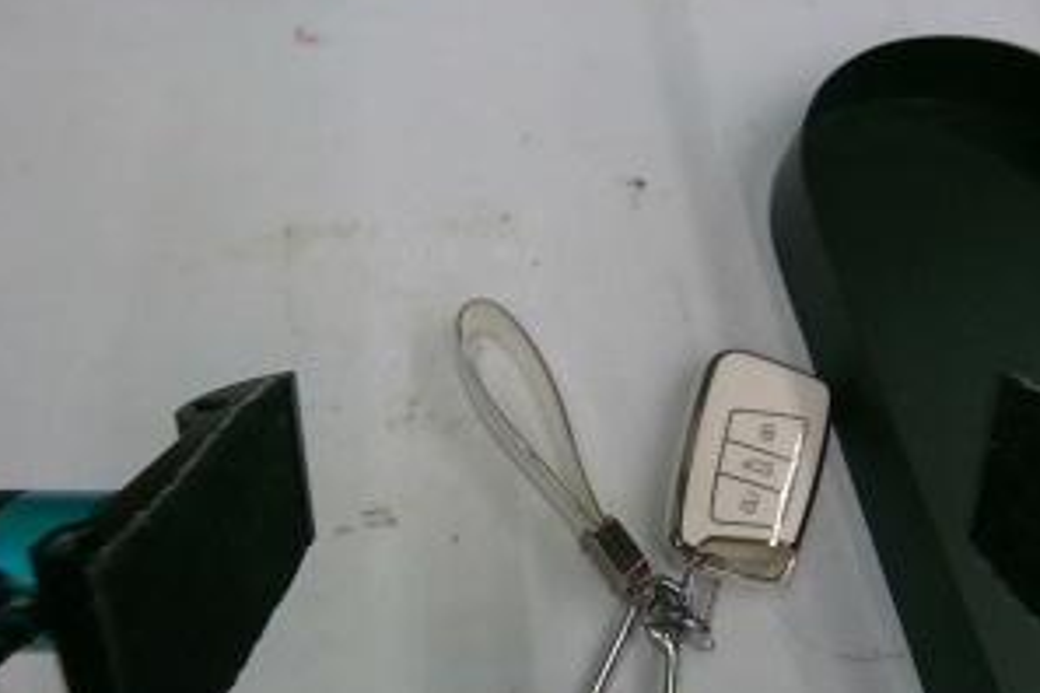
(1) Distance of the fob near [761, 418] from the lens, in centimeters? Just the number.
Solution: 21.3
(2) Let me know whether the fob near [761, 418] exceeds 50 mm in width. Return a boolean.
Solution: False
